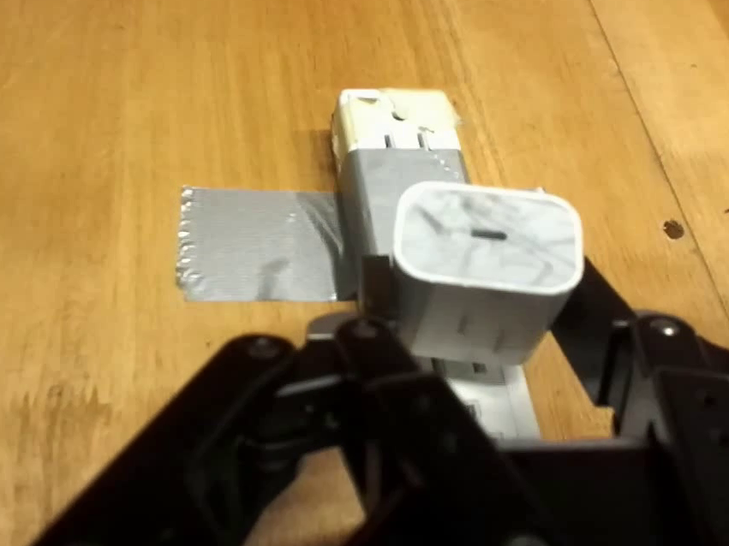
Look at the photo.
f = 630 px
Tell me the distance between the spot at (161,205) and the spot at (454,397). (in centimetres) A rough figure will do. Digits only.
17
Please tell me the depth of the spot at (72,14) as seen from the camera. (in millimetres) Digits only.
271
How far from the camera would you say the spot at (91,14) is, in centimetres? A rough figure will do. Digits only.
27
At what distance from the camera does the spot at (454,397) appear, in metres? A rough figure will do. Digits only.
0.09
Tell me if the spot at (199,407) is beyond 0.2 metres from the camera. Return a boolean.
false
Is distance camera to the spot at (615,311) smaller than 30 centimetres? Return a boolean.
true
